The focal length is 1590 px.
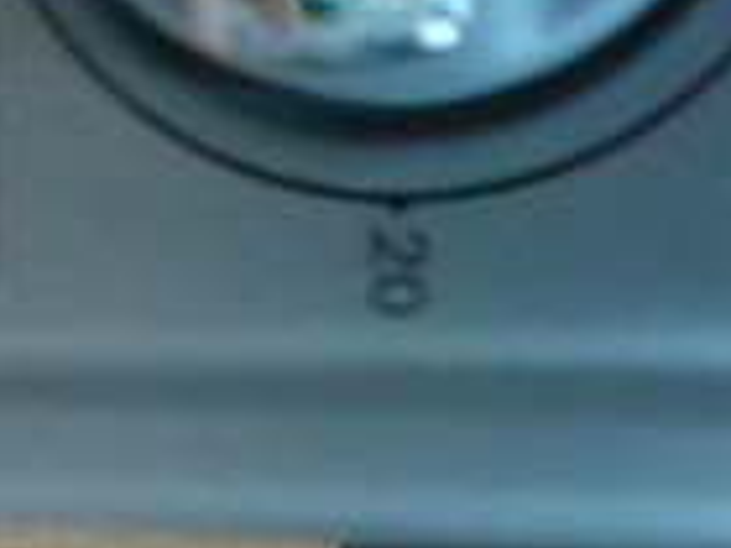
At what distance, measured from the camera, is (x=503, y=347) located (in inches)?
2.97

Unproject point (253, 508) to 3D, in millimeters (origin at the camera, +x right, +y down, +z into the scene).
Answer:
(-6, 12, 79)

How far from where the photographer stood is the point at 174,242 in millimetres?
78

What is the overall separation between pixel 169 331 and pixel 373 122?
14 millimetres

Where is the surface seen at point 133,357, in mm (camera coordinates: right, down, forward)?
(-11, 4, 79)

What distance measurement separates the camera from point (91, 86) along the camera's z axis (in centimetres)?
7.9

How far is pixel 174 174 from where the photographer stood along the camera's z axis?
78 millimetres

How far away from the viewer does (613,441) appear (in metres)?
0.075

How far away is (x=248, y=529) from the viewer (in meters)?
0.080

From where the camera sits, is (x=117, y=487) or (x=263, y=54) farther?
(x=117, y=487)

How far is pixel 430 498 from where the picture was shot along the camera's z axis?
7.6 centimetres

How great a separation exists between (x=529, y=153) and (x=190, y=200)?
0.055ft

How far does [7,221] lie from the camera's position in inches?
3.16

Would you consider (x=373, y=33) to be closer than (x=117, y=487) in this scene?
Yes

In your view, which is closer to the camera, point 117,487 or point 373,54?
point 373,54

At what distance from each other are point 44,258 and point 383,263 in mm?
17

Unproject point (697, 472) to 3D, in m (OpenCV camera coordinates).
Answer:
(0.016, 0.009, 0.074)

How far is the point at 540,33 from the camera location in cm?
7.1
